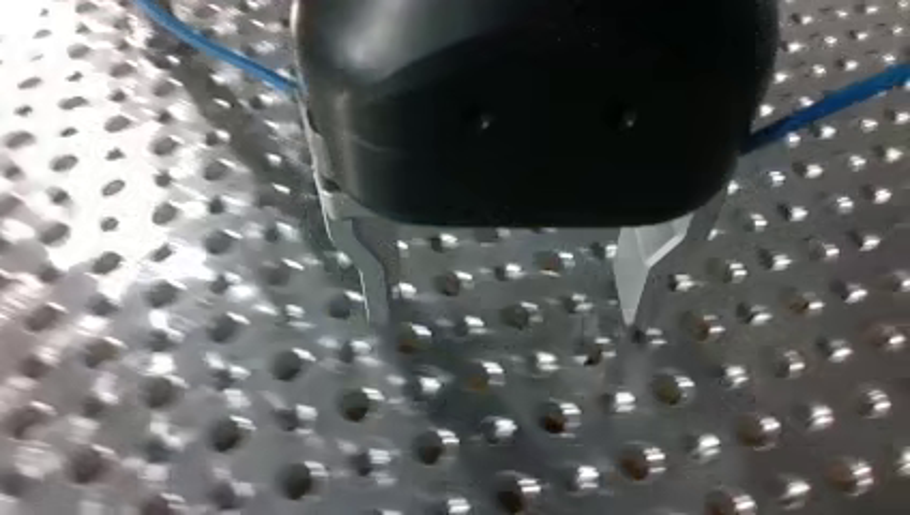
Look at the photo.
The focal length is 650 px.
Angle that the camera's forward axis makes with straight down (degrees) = 38
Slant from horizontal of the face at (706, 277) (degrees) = 0
